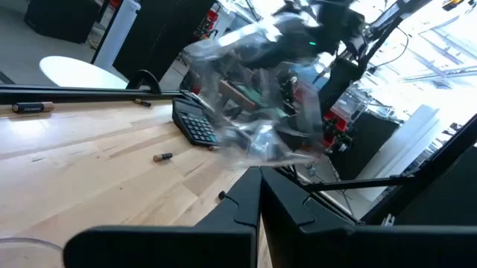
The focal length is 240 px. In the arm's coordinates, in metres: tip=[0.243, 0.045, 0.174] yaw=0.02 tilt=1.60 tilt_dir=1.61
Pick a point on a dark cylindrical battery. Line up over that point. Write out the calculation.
Dark cylindrical battery: at (22, 107)
Going straight down, the gripper lands: below the image
Error right in the image ≈ -0.254 m
Error up in the image ≈ 0.226 m
Image right, in the arm's axes = (cos(yaw), sin(yaw)) = (cos(0.02), sin(0.02)) = (1.000, 0.020)
Image up, in the arm's axes = (-sin(yaw), cos(yaw)) = (-0.020, 1.000)
Move = error right * image right + error up * image up = -0.254 * (1.000, 0.020) + 0.226 * (-0.020, 1.000) = (-0.259, 0.221) m
Target = tip + move = (0.243, 0.045) + (-0.259, 0.221) = (-0.016, 0.266) m
Distance to move = sqrt((-0.259)^2 + 0.221^2) = 0.340 m
Lined up before moving (within 0.02 m)? 0.340 >= 0.02, so no
